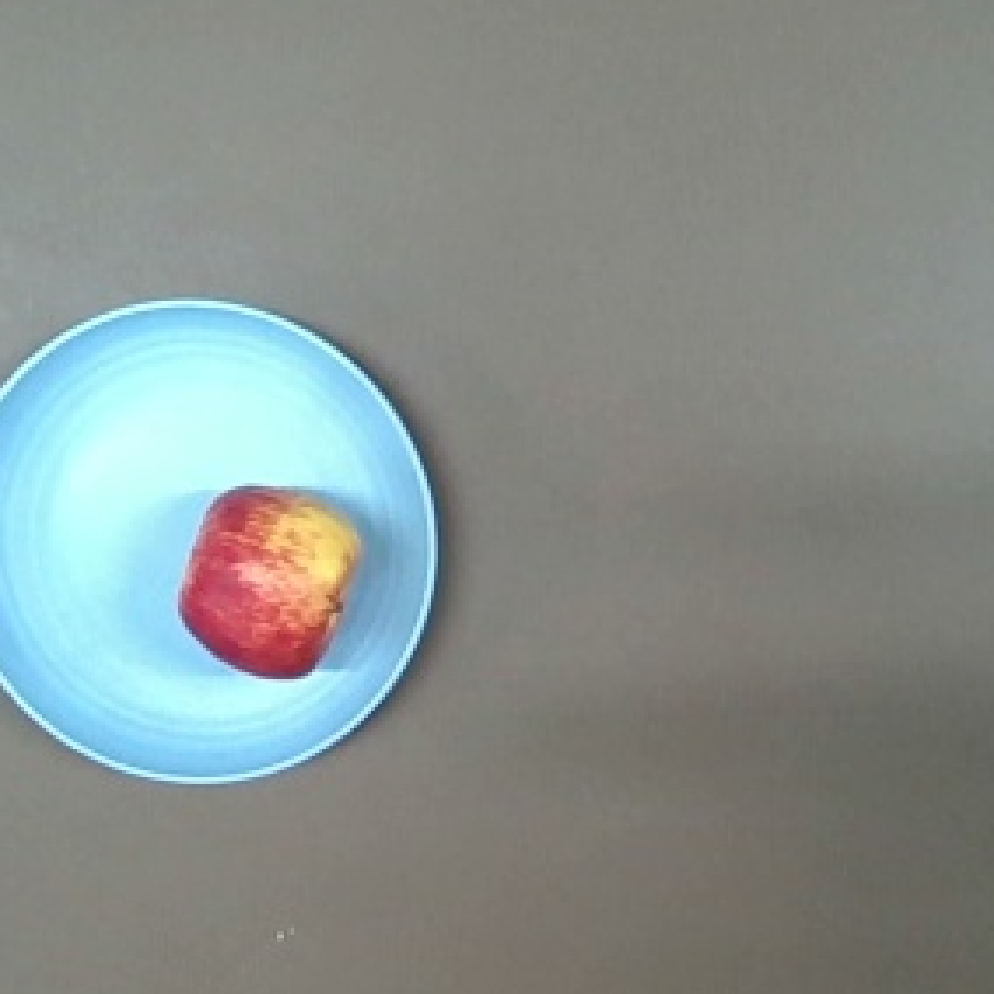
Q: The left gripper takes the blue plate at column 162, row 404 and the right gripper takes the apple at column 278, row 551, both held across their width. Which gripper is opened further, right arm or left arm?
A: left arm
Q: In a horizontally flipped print of this photo, which half, left or right, should you tell a friend to check for the blue plate at column 162, row 404?
A: right
Q: If held right in front of the wrist camera, which would block less of the view, the blue plate at column 162, row 404 or the apple?
A: the apple
